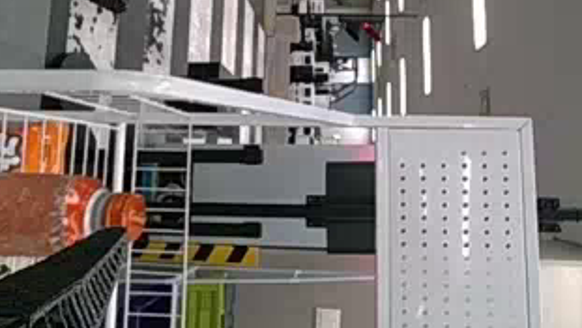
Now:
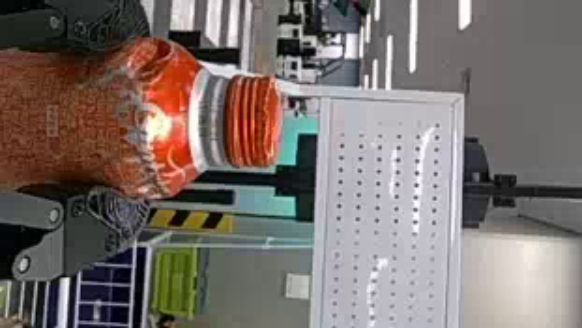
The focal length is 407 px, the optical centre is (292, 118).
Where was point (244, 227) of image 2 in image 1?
[269, 260]
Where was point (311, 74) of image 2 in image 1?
[325, 99]
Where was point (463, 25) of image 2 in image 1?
[478, 45]
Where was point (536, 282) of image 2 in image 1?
out of view
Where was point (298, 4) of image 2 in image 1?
[309, 32]
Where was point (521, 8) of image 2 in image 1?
[539, 25]
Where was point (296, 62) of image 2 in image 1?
[309, 89]
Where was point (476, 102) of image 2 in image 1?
hidden
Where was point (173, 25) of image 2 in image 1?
[190, 57]
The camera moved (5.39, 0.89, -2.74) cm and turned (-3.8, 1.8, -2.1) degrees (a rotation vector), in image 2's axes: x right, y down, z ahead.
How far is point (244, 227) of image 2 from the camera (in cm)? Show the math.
In image 1: (269, 260)
Lens distortion: small
Without the rotation = (269, 260) rotated by (3.8, -1.8, 2.1) degrees = (252, 230)
Disparity in x = 252 − 244 = 8 px, too small to triangulate
Depth ≈ 222.7 cm
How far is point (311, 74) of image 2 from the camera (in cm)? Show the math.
In image 1: (325, 99)
Lens distortion: small
Without the rotation = (325, 99) rotated by (3.8, -1.8, 2.1) degrees = (313, 73)
Disparity in x = 313 − 311 = 2 px, too small to triangulate
Depth ≈ 897.4 cm
